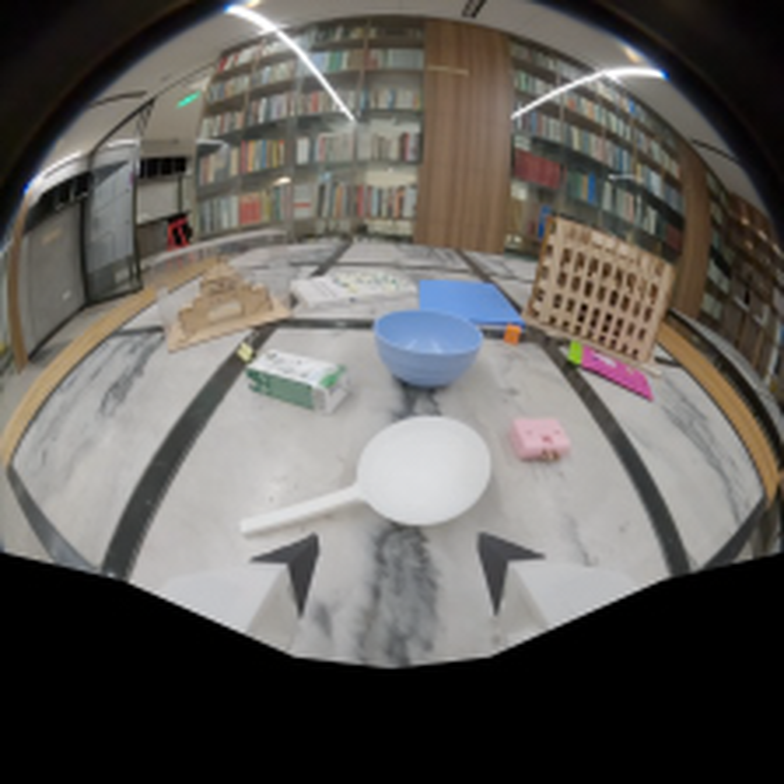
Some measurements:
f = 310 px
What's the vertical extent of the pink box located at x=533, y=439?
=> ~2.3 cm
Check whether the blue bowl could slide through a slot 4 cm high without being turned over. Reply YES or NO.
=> NO
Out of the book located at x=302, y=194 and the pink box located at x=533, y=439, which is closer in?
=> The pink box
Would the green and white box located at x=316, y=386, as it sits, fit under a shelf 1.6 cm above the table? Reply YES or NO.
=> NO
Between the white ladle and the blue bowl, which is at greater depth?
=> The blue bowl
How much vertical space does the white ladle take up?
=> ~4.2 cm
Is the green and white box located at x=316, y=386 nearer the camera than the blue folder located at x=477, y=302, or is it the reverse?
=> The green and white box
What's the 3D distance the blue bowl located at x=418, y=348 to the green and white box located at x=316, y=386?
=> ~19.2 cm
